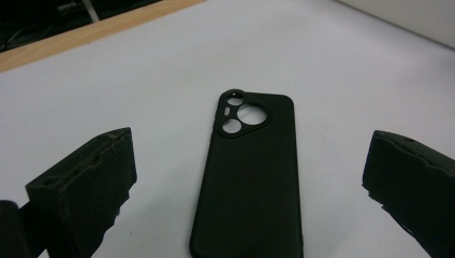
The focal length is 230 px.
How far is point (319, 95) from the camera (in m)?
0.26
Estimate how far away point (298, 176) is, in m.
0.20
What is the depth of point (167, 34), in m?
0.34
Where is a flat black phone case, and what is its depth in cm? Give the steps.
Location: (252, 172)
Endpoints: (204, 173), (297, 173)
Apparent size = 297 - 204 = 93 px
Physical size ≈ 7.6 cm
Distance from the camera = focal length · physical size / apparent size = 230 · 7.6 / 93 = 18.8 cm
